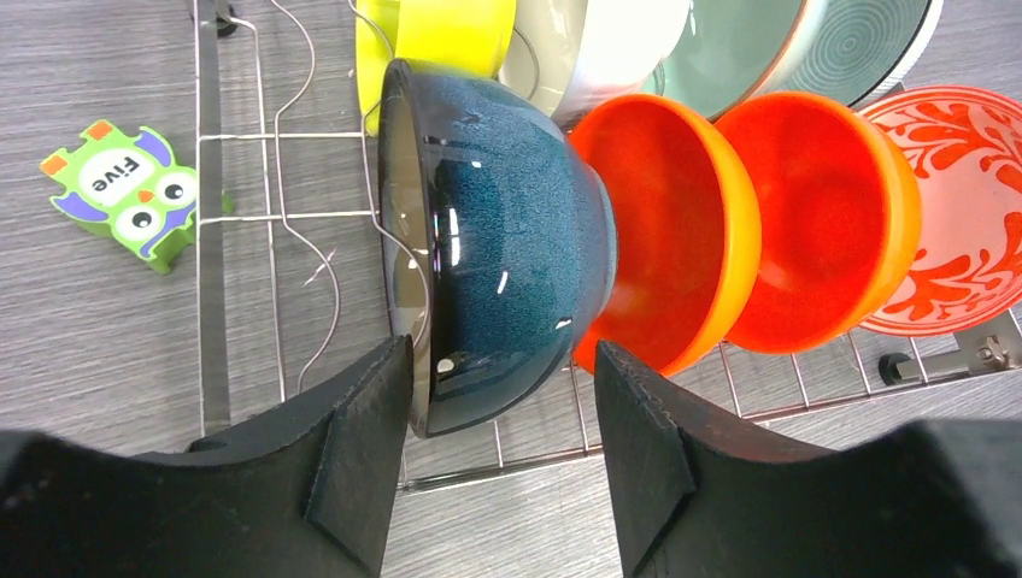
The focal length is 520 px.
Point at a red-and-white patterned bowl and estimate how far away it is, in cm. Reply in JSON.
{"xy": [952, 125], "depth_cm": 24.0}
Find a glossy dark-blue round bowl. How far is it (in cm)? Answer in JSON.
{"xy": [494, 205], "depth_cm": 12.2}
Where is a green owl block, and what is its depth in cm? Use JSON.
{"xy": [129, 198], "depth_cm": 23.8}
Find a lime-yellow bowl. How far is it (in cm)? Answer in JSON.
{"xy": [452, 33], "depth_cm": 18.1}
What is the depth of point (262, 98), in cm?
28.8
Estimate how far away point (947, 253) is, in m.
0.257
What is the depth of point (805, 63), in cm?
27.4
